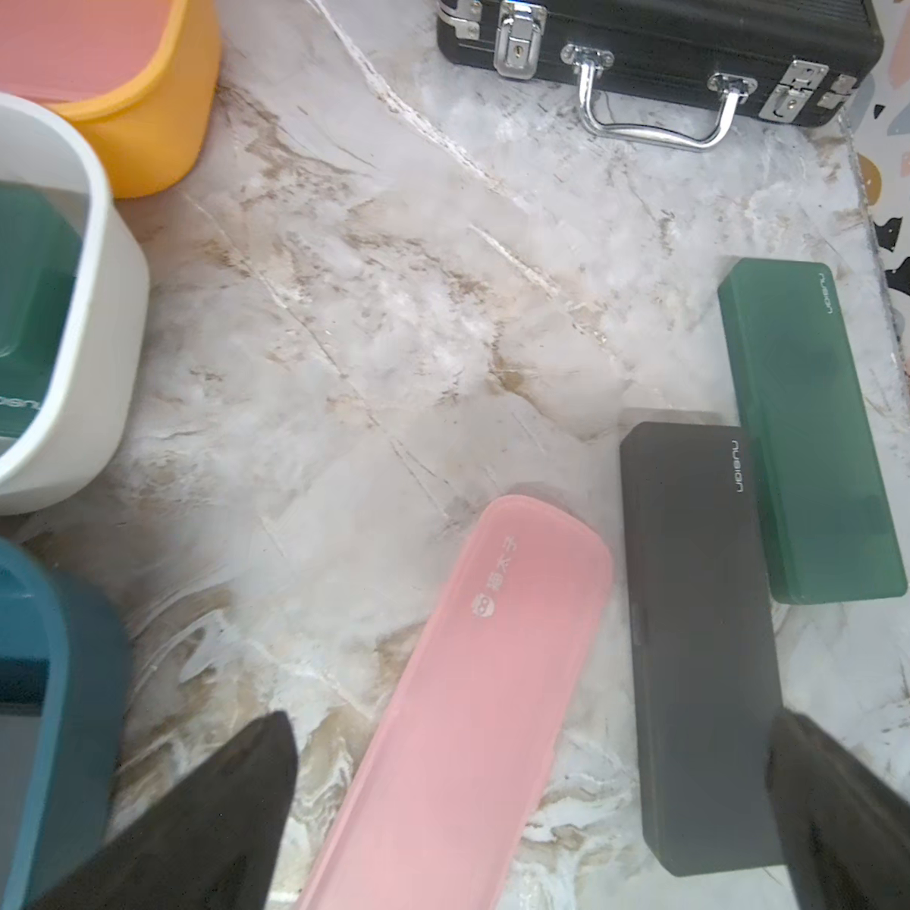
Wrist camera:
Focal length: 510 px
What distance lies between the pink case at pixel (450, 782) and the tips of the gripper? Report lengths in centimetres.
15.8 centimetres.
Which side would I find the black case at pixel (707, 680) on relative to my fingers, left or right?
The black case at pixel (707, 680)? right.
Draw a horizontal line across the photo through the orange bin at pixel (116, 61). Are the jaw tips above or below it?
In the photo, the jaw tips are below the orange bin at pixel (116, 61).
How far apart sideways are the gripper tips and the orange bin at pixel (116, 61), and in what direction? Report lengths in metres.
From here, 0.225 metres left.
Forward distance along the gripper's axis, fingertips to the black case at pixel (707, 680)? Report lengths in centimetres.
About 11.4 centimetres, forward only.
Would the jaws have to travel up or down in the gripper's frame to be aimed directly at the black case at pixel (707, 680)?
It's down.
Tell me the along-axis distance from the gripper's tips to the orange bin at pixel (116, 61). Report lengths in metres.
That'd be 0.265 metres.
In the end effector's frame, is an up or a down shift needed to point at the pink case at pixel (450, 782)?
It's down.
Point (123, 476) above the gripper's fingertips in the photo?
Yes.
